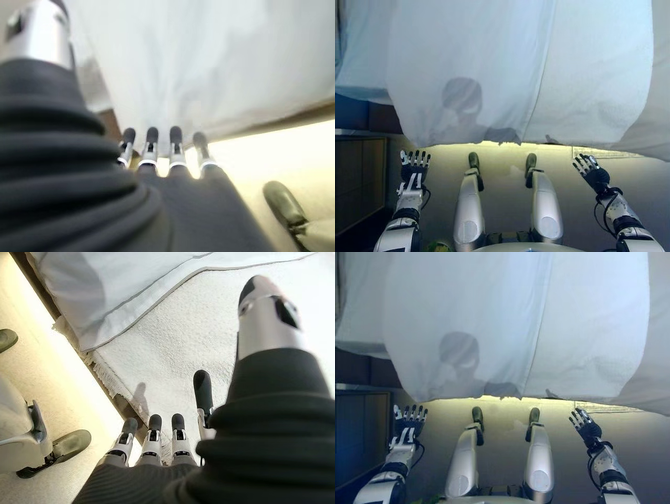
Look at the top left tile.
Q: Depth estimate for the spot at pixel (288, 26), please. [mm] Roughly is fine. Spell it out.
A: one hundred eighty-five millimetres
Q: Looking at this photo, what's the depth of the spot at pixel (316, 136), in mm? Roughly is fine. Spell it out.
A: four hundred thirty-five millimetres
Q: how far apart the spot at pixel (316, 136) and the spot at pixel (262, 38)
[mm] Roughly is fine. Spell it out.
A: four hundred twenty-five millimetres
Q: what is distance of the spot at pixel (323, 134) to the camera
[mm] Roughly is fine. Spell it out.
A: four hundred twenty-seven millimetres
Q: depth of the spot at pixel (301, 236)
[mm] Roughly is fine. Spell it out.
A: three hundred eighty-four millimetres
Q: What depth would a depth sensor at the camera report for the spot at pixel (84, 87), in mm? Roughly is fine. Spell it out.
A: four hundred eighty-one millimetres
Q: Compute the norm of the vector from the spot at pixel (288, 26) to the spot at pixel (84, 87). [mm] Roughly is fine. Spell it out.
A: four hundred seventy-four millimetres
